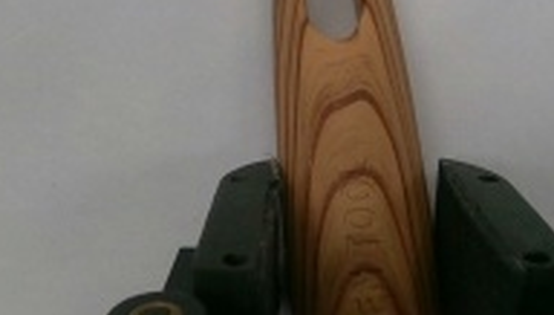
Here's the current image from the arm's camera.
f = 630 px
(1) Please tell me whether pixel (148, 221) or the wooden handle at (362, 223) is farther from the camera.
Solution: pixel (148, 221)
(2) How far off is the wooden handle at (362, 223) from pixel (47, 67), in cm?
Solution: 6.5cm
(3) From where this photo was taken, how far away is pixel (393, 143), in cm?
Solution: 8.8cm
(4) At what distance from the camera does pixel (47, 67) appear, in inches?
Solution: 4.5in
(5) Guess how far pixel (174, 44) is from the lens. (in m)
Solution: 0.113m
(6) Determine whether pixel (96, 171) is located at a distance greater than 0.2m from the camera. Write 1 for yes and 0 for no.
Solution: 0
